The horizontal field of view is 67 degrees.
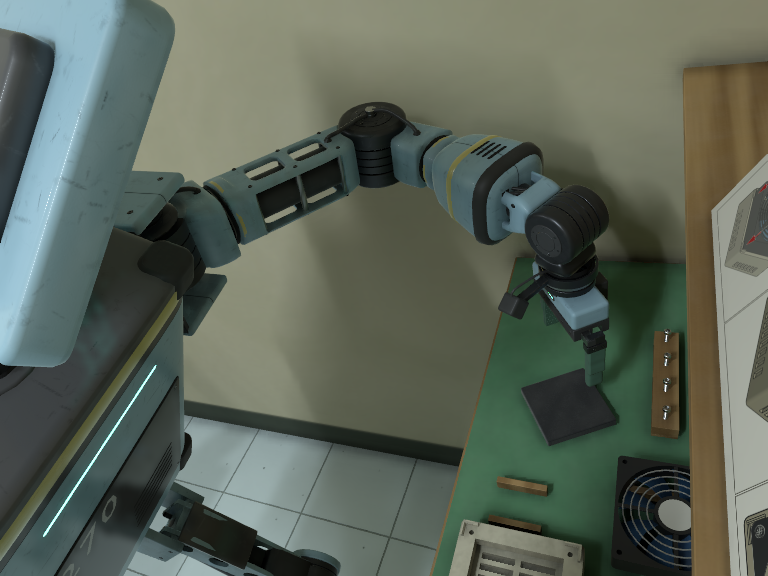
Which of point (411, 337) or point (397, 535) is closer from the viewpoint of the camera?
point (411, 337)

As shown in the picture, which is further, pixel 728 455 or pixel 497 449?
pixel 497 449

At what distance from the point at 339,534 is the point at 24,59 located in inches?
58.37

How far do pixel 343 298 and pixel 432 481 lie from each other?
663 millimetres

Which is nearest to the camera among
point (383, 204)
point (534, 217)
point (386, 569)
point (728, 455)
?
point (728, 455)

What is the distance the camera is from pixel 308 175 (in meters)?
0.767

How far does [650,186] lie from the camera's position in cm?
85.0

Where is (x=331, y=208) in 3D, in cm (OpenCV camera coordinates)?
(-9.9, -15.0, 109.4)

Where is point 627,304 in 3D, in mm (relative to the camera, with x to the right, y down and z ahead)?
(370, 25, 882)

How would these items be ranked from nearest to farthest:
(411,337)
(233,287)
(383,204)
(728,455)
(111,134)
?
1. (111,134)
2. (728,455)
3. (383,204)
4. (411,337)
5. (233,287)

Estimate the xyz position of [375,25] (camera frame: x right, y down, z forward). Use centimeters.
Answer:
(-1.2, -36.9, 81.6)

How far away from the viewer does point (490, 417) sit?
79.4 centimetres

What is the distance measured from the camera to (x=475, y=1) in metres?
0.750

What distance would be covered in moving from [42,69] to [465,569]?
585mm

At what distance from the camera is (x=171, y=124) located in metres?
1.078

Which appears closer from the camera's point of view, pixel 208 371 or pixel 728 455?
pixel 728 455

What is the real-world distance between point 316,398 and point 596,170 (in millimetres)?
1040

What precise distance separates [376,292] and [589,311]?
0.602m

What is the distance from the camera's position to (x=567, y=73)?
0.776 m

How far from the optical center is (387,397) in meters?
1.502

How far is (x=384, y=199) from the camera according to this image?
3.397ft

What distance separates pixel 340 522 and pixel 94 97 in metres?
1.491

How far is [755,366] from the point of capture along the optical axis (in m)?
0.364
